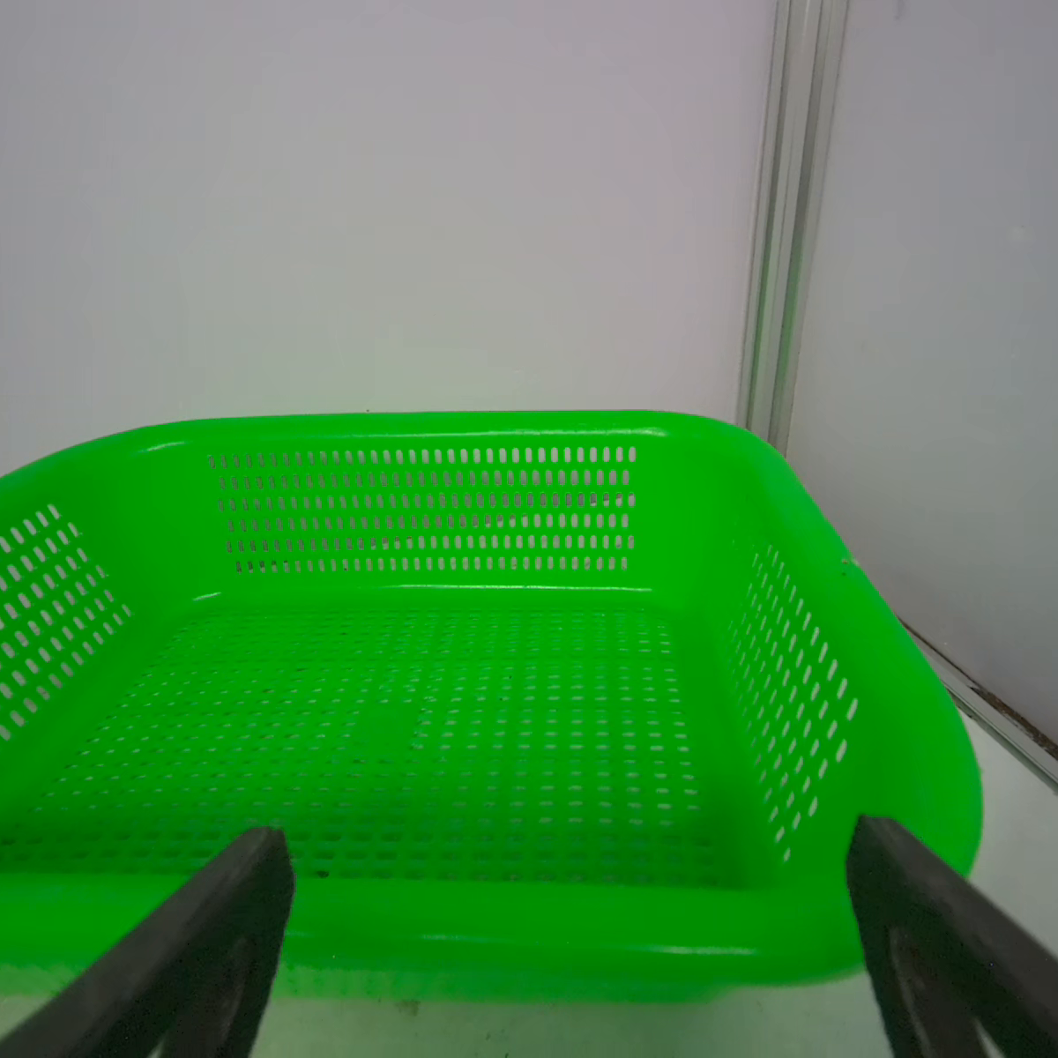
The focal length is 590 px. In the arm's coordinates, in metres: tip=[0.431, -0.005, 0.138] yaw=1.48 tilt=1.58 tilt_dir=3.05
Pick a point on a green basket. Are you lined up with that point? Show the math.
Green basket: at (533, 655)
Spot straight below the gripper: (565, 987)
Error right in the image: about -0.016 m
Error up in the image: about 0.175 m
Image right, in the arm's axes = (cos(yaw), sin(yaw)) = (cos(1.48), sin(1.48)) = (0.091, 0.996)
Image up, in the arm's axes = (-sin(yaw), cos(yaw)) = (-0.996, 0.091)
Move = error right * image right + error up * image up = -0.016 * (0.091, 0.996) + 0.175 * (-0.996, 0.091) = (-0.176, 0.000) m
New position = tip + move = (0.431, -0.005) + (-0.176, 0.000) = (0.255, -0.005) m
Distance to move = sqrt((-0.176)^2 + 0.000^2) = 0.176 m
Lined up (within 0.02 m)? 0.176 >= 0.02, so no
